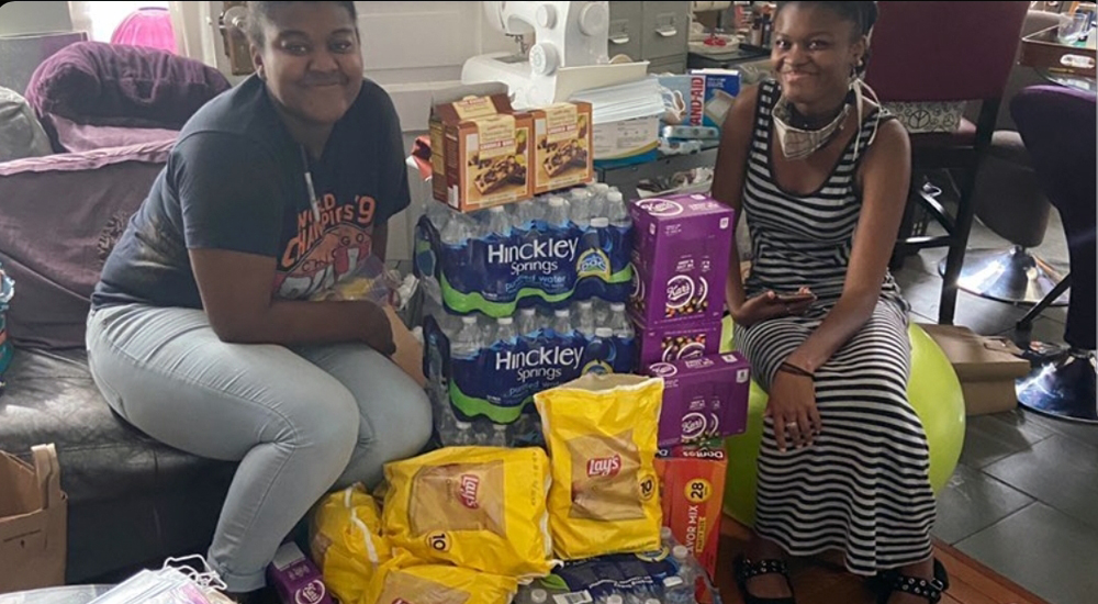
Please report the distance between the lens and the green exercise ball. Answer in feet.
10.3 ft.
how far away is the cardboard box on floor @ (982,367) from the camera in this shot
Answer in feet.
12.3 ft.
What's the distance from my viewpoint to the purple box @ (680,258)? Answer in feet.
9.6 ft.
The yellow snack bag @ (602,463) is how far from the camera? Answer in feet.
9.4 ft.
